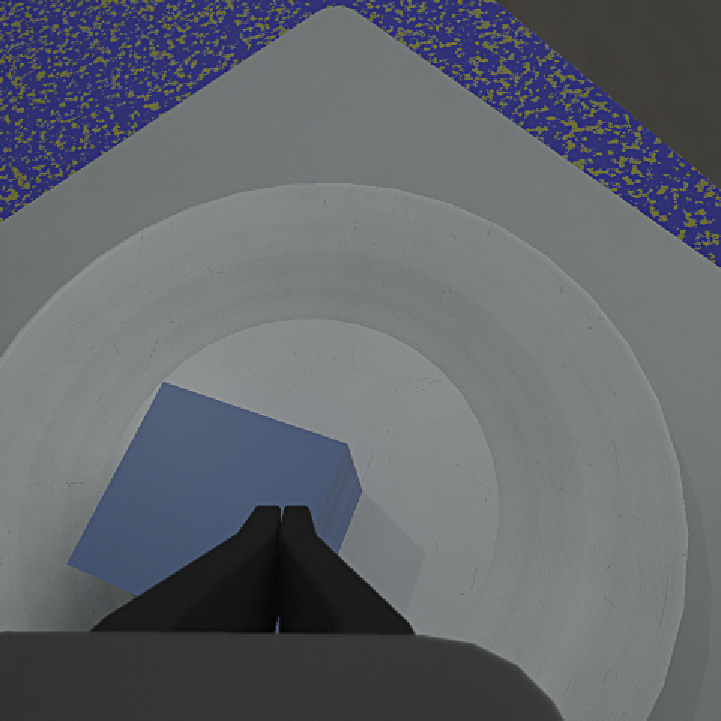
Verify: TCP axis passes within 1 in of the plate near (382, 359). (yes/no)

no

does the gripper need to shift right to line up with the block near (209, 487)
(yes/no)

no

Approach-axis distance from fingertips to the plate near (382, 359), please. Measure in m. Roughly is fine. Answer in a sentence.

The forward distance from the fingertips along the gripper's axis to the plate near (382, 359) is 0.10 m.

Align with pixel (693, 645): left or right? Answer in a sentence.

Relative to the gripper, pixel (693, 645) is on the right.

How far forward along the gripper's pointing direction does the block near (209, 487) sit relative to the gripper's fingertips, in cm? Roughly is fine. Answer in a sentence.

The axial distance from the jaws to the block near (209, 487) is 3 cm.

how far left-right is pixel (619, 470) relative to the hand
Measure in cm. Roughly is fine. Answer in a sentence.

In the left-right direction, pixel (619, 470) is displaced from the claw by 10 cm to the right.

